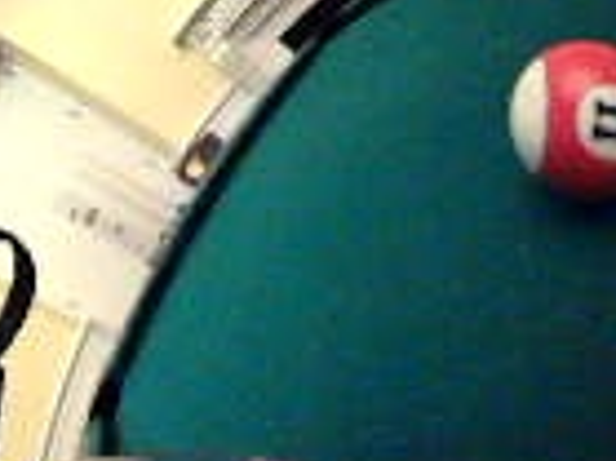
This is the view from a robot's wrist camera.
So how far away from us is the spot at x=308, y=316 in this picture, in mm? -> Somewhere near 218 millimeters.
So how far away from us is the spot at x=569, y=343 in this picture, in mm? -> Somewhere near 91 millimeters.
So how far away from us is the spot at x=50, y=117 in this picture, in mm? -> Somewhere near 2425 millimeters.
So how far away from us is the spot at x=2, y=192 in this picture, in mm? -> Somewhere near 2165 millimeters.
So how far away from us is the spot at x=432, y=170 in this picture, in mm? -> Somewhere near 207 millimeters.
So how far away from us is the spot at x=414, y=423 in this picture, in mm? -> Somewhere near 117 millimeters.
